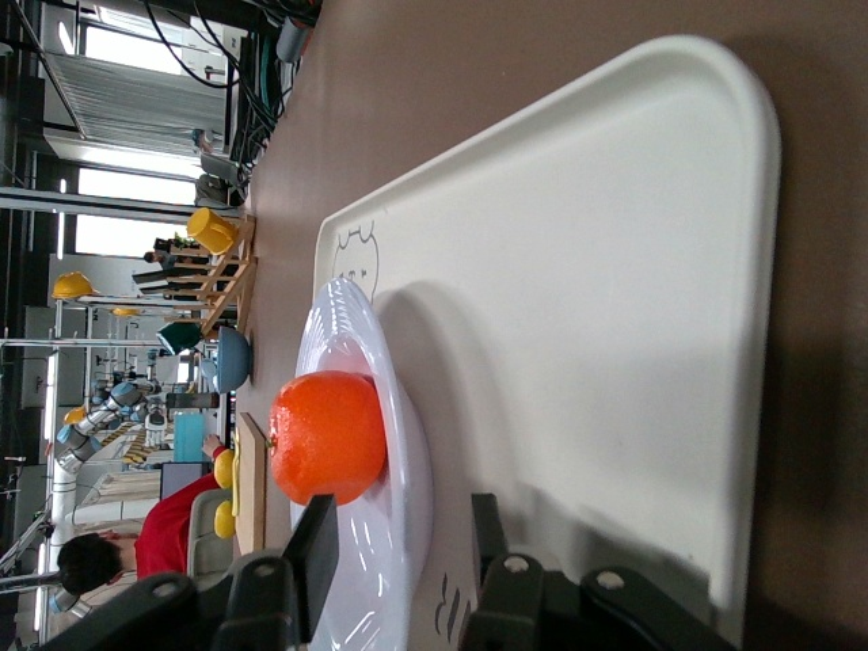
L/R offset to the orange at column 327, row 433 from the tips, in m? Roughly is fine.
left: 0.04 m

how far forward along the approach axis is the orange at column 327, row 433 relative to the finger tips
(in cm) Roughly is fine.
9 cm

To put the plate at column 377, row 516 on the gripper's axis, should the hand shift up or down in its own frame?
down

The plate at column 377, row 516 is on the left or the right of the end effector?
left

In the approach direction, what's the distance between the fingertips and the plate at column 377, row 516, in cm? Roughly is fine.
10 cm

